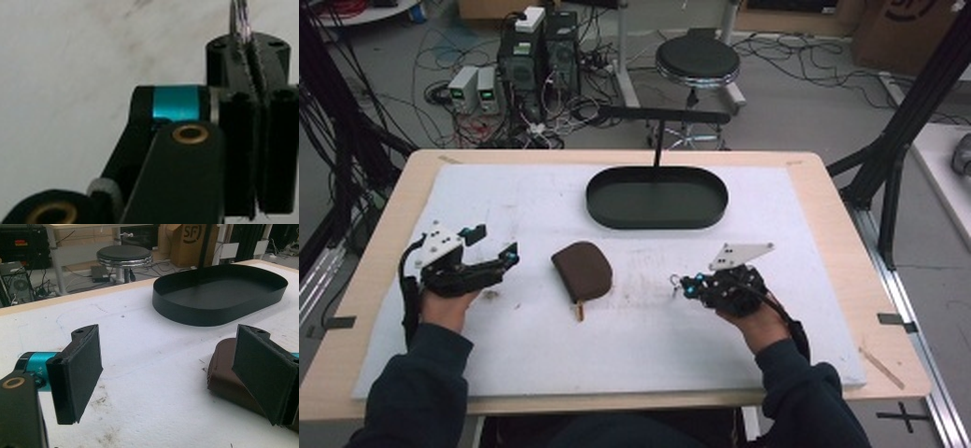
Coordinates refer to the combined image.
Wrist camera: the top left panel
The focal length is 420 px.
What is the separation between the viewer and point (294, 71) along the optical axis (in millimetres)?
169

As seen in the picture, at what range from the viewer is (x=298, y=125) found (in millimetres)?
85

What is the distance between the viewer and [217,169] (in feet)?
0.221

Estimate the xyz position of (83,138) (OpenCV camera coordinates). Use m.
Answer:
(-0.025, 0.010, 0.169)

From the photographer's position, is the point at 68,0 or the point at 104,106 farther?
the point at 68,0

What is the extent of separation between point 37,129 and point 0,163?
0.018 meters

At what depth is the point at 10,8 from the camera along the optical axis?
0.207 m

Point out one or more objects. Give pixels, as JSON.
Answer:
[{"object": "small metal ring", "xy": [240, 14]}]

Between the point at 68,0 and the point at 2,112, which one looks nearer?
the point at 2,112

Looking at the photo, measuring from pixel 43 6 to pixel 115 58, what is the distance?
49 millimetres

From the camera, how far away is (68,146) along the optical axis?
0.168 metres

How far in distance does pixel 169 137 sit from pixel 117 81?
105 mm

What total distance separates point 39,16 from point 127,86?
0.060 m

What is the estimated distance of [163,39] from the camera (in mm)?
186

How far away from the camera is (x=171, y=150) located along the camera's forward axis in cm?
7.3

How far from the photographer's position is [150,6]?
196 millimetres

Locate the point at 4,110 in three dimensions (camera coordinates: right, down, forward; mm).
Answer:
(-58, -1, 180)
